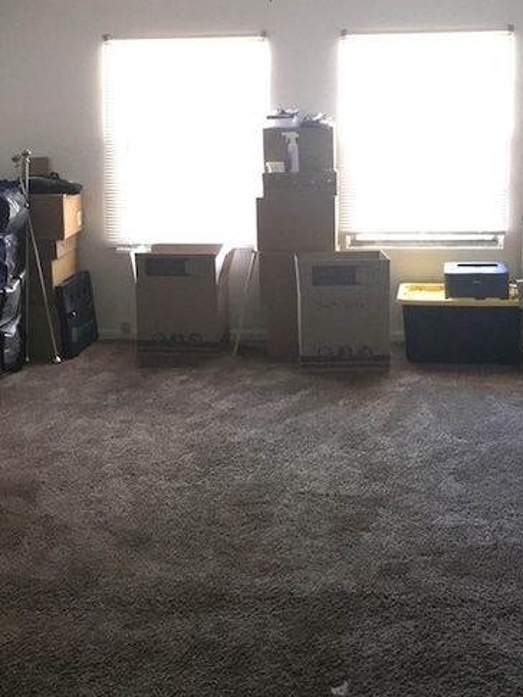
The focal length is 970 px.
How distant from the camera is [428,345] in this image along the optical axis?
217 inches

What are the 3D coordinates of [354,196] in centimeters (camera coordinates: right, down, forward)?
(56, -93, 586)

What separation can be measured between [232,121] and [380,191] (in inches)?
39.3

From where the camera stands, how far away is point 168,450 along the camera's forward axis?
427 cm

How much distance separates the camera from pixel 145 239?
6.07 meters

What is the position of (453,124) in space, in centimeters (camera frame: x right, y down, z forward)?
(114, -133, 568)

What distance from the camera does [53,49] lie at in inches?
231

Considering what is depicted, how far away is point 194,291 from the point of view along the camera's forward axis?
5503mm

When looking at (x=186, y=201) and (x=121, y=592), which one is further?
(x=186, y=201)

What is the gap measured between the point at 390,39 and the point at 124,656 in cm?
408

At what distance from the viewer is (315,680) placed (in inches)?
103

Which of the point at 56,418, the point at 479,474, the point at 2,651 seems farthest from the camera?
the point at 56,418

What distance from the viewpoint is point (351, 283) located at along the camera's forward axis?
5255 millimetres

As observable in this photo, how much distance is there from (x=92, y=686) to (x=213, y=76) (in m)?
4.05

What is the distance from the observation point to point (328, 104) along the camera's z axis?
573 cm

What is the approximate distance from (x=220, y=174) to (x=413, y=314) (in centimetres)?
148

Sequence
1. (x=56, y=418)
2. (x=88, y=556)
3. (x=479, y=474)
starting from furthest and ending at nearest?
1. (x=56, y=418)
2. (x=479, y=474)
3. (x=88, y=556)

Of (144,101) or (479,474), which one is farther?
(144,101)

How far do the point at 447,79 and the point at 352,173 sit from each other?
2.57 ft

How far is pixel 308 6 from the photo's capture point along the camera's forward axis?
221 inches

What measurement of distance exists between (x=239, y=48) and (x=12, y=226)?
5.75ft

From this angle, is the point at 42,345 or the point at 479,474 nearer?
the point at 479,474

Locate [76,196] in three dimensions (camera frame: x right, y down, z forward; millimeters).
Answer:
(-1118, -923, 5828)
